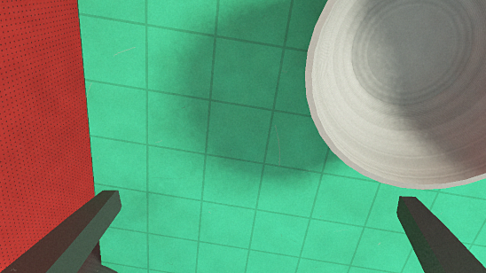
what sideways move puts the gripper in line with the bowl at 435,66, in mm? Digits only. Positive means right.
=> 96
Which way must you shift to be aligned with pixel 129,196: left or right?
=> left
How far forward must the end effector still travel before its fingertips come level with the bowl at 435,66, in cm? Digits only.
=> 8.0
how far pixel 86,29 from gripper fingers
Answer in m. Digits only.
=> 0.147
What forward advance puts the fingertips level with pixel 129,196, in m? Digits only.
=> 0.091
